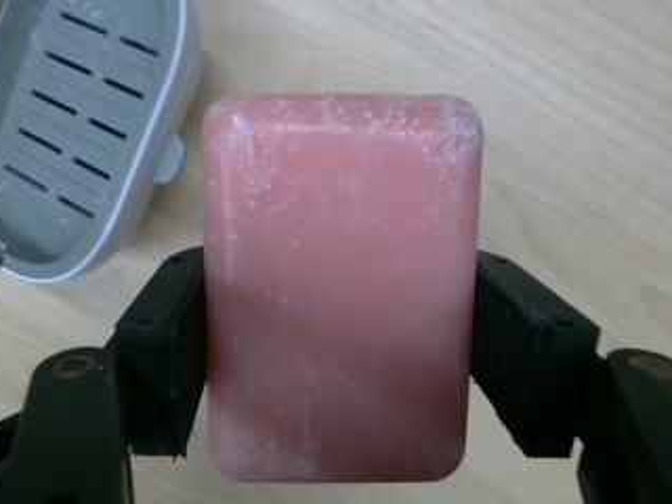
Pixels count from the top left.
- How far is pixel (49, 204) from me, looking through this camera? Report lengths in metres.
- 0.173 meters
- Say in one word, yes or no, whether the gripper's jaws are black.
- Yes
- Tell me if the grey soap dish at (55, 135) is nearer to the camera than 0.4 meters. Write 1 for yes and 0 for no.
- 1
- Say which is more distant from the camera: pixel (387, 108) or pixel (213, 68).
- Pixel (213, 68)
- What's the camera depth reading for pixel (82, 40)? Report lengths in metres.
- 0.170 meters
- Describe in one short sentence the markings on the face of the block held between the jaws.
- The block has whitish, chalky specks and smudges, especially near its top edge and corners.
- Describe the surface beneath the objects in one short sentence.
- The surface is light-coloured with a wood grain.
